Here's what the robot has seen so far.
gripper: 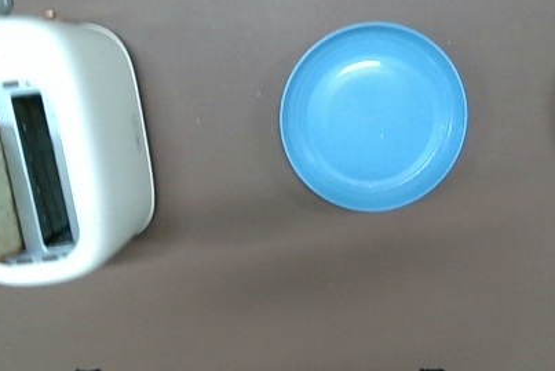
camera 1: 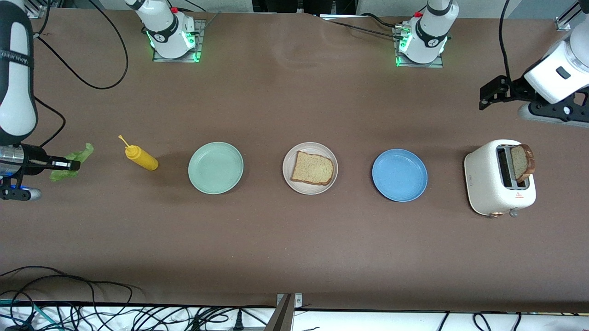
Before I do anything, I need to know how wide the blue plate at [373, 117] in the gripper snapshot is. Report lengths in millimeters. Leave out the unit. 199
